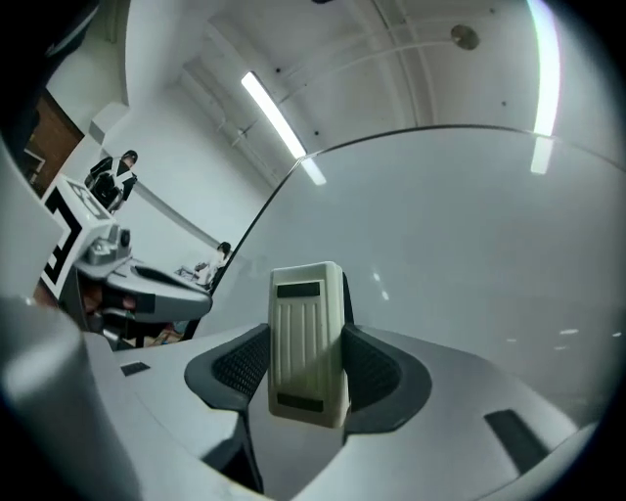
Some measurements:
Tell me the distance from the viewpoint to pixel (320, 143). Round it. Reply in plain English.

The distance from the camera to pixel (320, 143) is 2.2 m.

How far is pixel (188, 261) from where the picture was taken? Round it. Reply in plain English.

From the viewpoint of this photo, pixel (188, 261) is 2.1 m away.

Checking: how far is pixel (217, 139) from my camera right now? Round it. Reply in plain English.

Pixel (217, 139) lies at roughly 2.1 m from the camera.

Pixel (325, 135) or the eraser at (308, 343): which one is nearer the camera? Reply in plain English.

Measured from the camera, the closer of pixel (325, 135) and the eraser at (308, 343) is the eraser at (308, 343).

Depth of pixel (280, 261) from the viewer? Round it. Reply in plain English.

Pixel (280, 261) is at a depth of 0.3 m.

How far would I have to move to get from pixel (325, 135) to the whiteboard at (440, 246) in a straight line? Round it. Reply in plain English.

In the real scene, pixel (325, 135) and the whiteboard at (440, 246) are separated by 2.6 m, point to point.

